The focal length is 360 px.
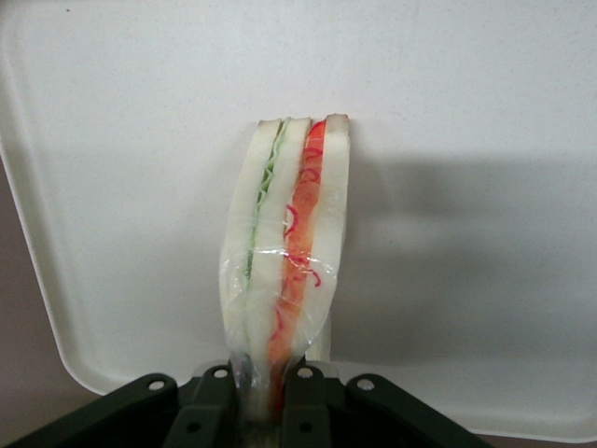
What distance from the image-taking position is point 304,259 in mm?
147

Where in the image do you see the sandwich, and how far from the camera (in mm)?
(284,252), 148 mm

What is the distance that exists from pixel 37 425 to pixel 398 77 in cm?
38.9

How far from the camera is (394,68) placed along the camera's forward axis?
17.8 cm

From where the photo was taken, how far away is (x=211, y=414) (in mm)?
90

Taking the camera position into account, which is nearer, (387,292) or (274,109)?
(274,109)

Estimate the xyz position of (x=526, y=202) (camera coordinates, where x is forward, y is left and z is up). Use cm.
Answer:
(19.1, -12.0, 1.4)

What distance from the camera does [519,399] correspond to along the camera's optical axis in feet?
0.768

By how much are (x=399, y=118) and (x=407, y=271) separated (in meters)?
0.087

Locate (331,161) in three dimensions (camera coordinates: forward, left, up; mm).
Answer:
(170, -14, 31)

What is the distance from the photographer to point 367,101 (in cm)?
18.5

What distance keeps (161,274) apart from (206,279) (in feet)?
0.101

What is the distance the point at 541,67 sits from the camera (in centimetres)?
17.0

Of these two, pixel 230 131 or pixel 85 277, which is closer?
pixel 230 131

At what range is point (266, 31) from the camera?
0.180 m

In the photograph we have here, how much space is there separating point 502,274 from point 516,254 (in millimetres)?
14

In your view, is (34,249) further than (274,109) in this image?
Yes

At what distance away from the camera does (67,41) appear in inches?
7.66
